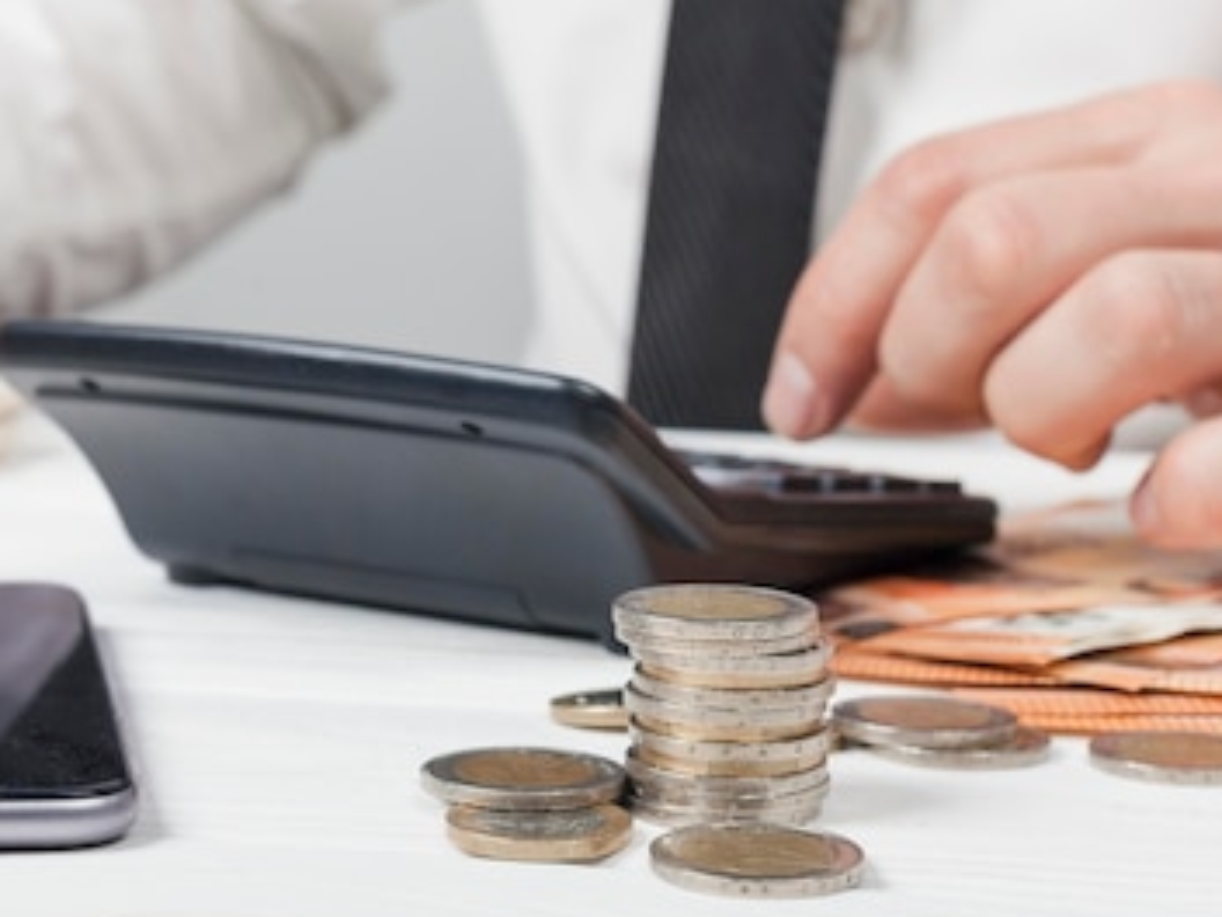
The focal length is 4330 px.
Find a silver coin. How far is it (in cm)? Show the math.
Position in the image: (758, 859)
Opposite edges: (650, 856), (866, 866)
Size in pixels = √((866 − 650)² + (866 − 856)²) = 216 px
Real size ≈ 2.8 cm
Distance = focal length × real size / size in pixels = 4330 × 2.8 / 216 = 56.1 cm
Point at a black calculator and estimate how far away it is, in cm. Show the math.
Position in the image: (446, 481)
Opposite edges: (1, 369), (987, 536)
Size in pixels = √((987 − 1)² + (536 − 369)²) = 1000 px
Real size ≈ 15.3 cm
Distance = focal length × real size / size in pixels = 4330 × 15.3 / 1000 = 66.2 cm
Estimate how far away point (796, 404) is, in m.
0.752
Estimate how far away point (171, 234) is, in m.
1.144
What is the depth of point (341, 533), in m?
0.679
